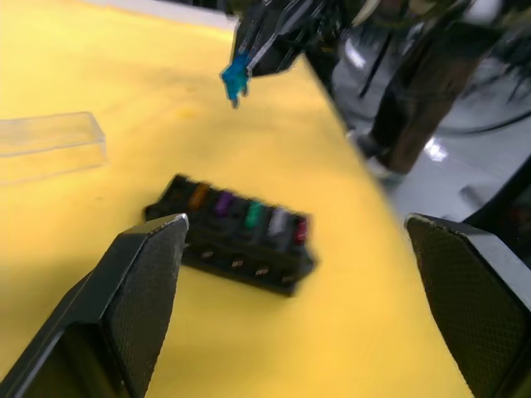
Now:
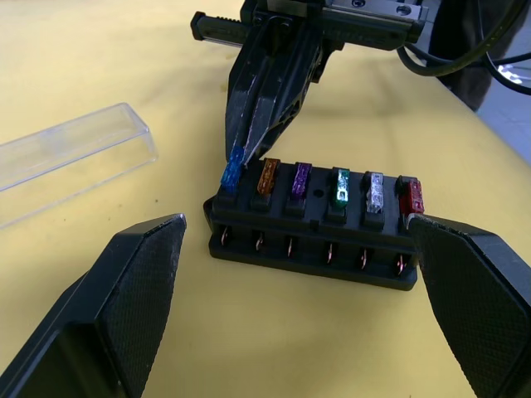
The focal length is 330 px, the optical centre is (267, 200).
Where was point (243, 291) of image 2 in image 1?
hidden
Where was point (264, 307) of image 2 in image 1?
hidden
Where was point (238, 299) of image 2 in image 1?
hidden
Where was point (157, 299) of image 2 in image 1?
on the gripper
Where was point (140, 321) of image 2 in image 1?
on the gripper
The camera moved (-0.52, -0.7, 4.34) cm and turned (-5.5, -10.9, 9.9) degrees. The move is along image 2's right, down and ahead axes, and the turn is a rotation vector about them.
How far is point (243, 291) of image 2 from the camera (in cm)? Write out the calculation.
Same point in image 1: hidden, so can't triangulate
Depth ≈ 14.8 cm
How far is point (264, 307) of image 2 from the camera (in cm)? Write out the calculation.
Same point in image 1: hidden, so can't triangulate
Depth ≈ 14.3 cm
